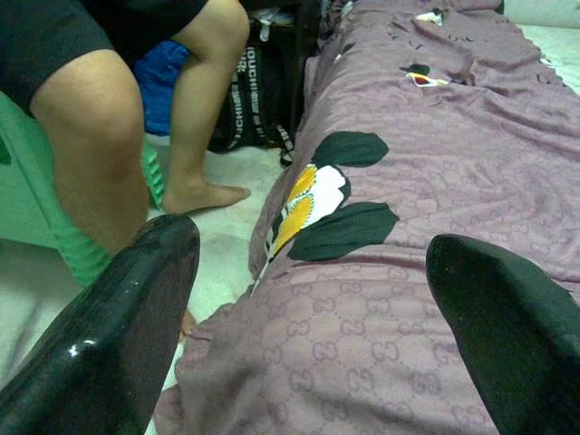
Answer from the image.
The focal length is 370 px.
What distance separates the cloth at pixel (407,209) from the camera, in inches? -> approx. 13.7 inches
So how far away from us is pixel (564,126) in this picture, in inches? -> approx. 19.4 inches
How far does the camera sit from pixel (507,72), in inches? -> approx. 26.9 inches
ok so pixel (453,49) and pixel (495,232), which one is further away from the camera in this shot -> pixel (453,49)
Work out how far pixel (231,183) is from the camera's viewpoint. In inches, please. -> approx. 43.4 inches
